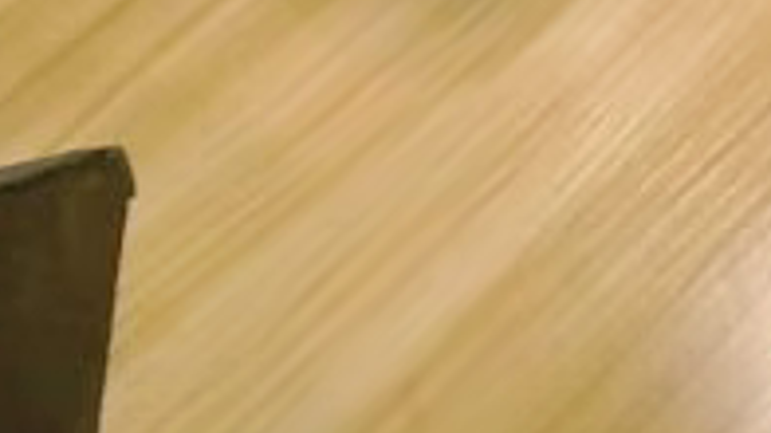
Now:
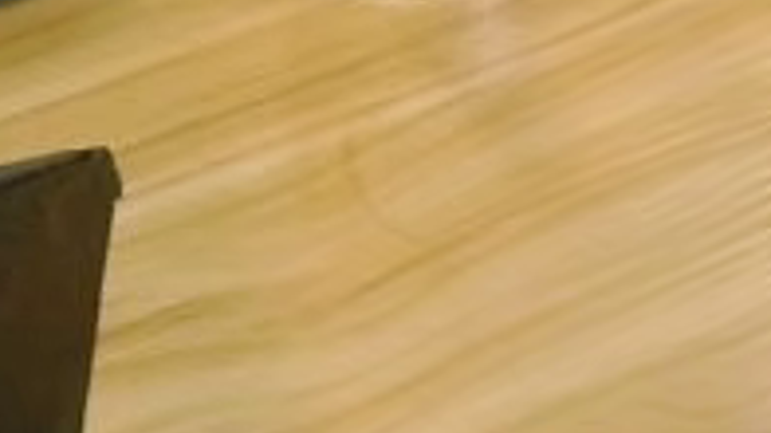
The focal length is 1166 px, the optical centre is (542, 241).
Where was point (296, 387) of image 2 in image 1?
out of view
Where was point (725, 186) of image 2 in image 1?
[267, 283]
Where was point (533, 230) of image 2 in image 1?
hidden
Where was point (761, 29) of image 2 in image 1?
[252, 83]
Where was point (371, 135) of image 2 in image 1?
out of view
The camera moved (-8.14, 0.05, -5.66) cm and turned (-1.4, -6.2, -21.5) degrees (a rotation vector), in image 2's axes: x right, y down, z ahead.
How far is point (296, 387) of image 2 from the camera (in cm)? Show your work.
Same point in image 1: out of view, so can't triangulate
Depth ≈ 30.1 cm
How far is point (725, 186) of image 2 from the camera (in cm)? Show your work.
Same point in image 1: (267, 283)
Lens distortion: small
Corrected for the turn = (267, 283) rotated by (1.4, 6.2, 21.5) degrees = (403, 176)
Parallax in x = 403 - 725 = -322 px
Pixels from centre = 403 - 542 = -139 px
Depth = (focal length × move right - pixels from centre × move ahead) / parallax = (1166 × (-8.14) - (-139) × (-5.66)) / (-322) = (-9491.24 - 786.74) / (-322) = -10277.98 / (-322) = 31.9 cm
